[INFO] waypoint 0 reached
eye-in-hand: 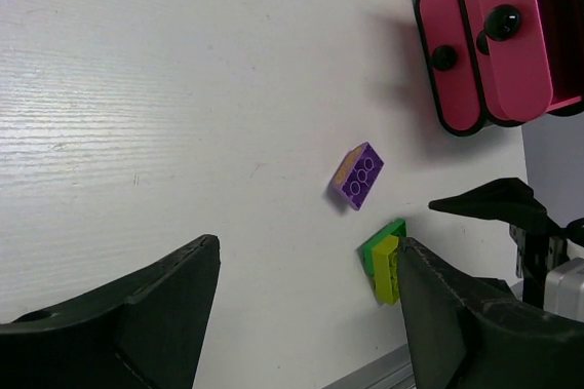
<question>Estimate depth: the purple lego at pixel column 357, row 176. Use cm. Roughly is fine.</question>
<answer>39</answer>
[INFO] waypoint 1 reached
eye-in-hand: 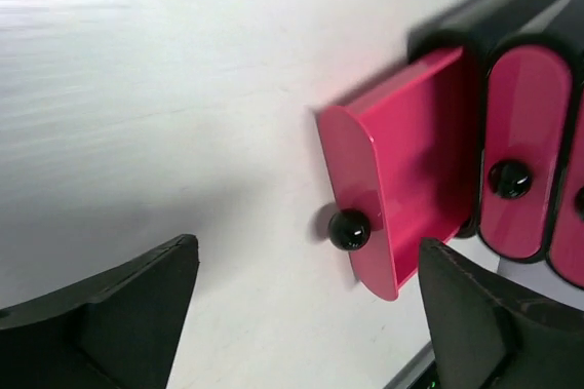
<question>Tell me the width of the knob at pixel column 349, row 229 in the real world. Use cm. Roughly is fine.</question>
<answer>3</answer>
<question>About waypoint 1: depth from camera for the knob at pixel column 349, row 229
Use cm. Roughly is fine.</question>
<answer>28</answer>
